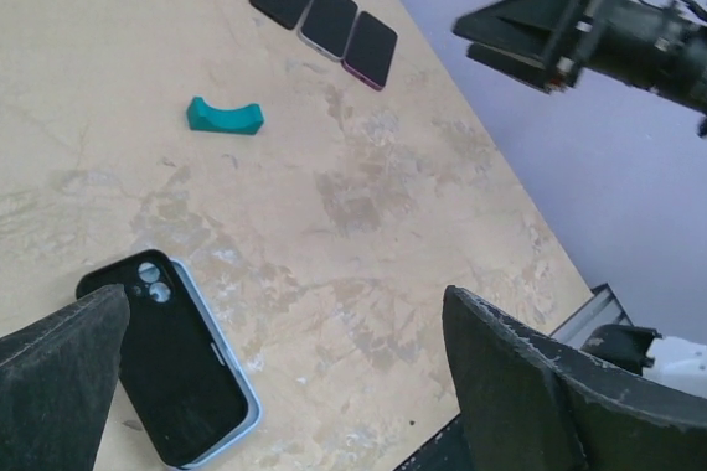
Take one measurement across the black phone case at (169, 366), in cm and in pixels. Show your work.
Physical size ≈ 15.2 cm
Endpoints: (115, 263), (212, 446)
Apparent size = √((212 - 115)² + (446 - 263)²) = 207 px
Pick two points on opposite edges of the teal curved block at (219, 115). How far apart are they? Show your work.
Physical size ≈ 7.8 cm
Endpoints: (187, 112), (263, 121)
Apparent size = √((263 - 187)² + (121 - 112)²) = 77 px
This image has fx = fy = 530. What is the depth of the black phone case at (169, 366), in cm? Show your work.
Distance = focal length · physical size / apparent size = 530 · 15.2 / 207 = 38.9 cm
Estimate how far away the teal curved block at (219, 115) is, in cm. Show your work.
Distance = focal length · physical size / apparent size = 530 · 7.8 / 77 = 53.7 cm
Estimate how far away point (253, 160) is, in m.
0.564
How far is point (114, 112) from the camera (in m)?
0.503
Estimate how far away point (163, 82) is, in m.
0.551
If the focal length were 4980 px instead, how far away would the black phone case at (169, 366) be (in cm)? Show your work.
Distance = focal length · physical size / apparent size = 4980 · 15.2 / 207 = 365.7 cm
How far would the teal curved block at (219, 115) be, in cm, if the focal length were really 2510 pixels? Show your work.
Distance = focal length · physical size / apparent size = 2510 · 7.8 / 77 = 254.3 cm
